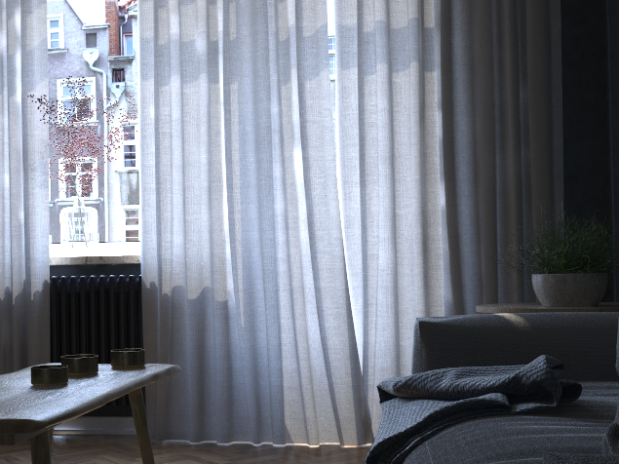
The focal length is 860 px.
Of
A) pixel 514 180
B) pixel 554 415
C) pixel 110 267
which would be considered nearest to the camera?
pixel 554 415

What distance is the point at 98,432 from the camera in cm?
396

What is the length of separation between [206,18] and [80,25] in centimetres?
83

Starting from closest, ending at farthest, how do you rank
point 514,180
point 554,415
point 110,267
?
point 554,415 < point 514,180 < point 110,267

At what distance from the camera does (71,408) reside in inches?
47.0

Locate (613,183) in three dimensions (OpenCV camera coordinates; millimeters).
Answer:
(1307, -206, 3840)

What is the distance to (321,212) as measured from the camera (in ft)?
12.2

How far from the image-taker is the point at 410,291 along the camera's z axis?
3705mm

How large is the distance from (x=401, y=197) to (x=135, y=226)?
136 centimetres

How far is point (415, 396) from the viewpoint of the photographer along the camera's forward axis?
2237mm

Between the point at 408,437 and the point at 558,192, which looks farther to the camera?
the point at 558,192

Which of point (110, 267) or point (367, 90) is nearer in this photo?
point (367, 90)

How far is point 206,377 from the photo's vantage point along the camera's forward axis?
12.4 ft

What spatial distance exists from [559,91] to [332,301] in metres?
1.30

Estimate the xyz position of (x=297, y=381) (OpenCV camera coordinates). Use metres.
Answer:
(-0.05, 0.64, 3.70)

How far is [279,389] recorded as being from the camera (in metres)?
3.68

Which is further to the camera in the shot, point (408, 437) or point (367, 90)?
point (367, 90)

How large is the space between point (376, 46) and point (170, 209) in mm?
1144

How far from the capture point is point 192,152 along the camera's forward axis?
3.80m

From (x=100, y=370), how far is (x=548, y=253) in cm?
177

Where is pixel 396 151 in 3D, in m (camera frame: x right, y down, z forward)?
(0.37, -0.34, 3.73)

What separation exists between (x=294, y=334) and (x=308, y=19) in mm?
1364

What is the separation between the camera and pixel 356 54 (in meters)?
3.80
